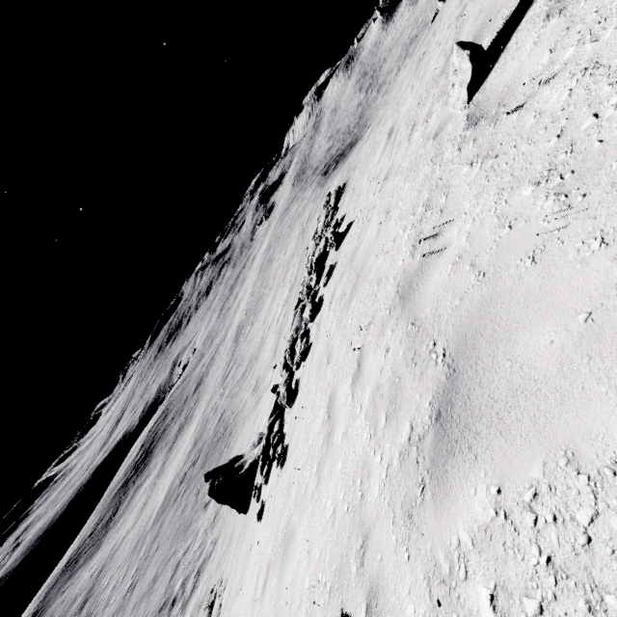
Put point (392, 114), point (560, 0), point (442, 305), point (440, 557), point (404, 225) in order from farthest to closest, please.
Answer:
point (392, 114)
point (404, 225)
point (560, 0)
point (442, 305)
point (440, 557)

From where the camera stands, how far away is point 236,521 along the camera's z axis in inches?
567

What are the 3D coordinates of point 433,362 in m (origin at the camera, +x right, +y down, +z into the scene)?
(0.98, 0.43, 2.42)

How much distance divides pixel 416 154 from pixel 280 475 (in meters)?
7.37

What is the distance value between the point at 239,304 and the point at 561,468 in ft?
225

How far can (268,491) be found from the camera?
8.42 meters

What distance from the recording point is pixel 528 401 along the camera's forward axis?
1499 millimetres

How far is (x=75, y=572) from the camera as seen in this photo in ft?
140

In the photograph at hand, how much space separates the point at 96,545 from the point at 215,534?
42.7 m

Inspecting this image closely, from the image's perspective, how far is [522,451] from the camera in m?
1.43

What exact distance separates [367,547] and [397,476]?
0.64m

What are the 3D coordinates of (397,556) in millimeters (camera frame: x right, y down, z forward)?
(571, 1588, 1974)

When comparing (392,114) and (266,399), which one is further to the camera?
(266,399)

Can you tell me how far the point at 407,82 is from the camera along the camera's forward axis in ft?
42.0

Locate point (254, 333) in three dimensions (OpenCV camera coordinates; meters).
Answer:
(-6.19, 2.85, 35.72)

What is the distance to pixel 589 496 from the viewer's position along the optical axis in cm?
111

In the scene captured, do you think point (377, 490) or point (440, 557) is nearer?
point (440, 557)

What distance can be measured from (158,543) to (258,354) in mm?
16082

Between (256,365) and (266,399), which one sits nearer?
(266,399)

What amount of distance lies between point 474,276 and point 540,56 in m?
2.21

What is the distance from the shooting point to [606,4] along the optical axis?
2.18m

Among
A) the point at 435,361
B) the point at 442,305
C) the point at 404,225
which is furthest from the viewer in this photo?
the point at 404,225

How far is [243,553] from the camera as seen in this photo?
979cm
